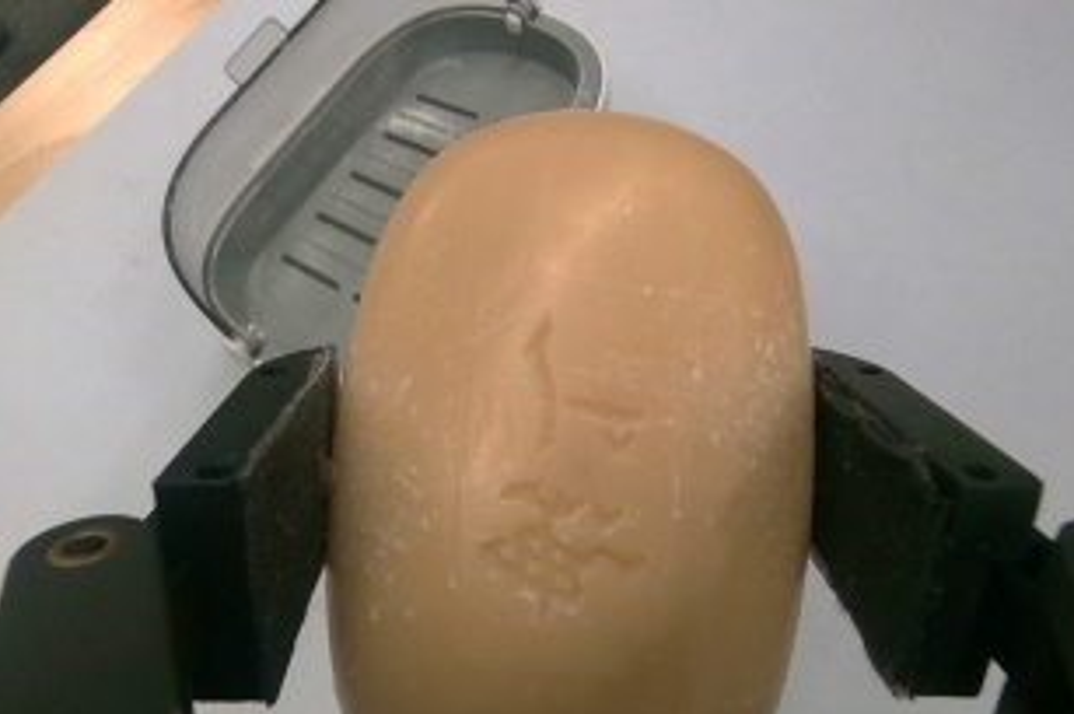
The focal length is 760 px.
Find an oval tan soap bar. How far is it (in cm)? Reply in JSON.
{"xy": [571, 439], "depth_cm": 8.1}
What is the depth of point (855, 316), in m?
0.233
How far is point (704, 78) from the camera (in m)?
0.260
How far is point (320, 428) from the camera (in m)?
0.096
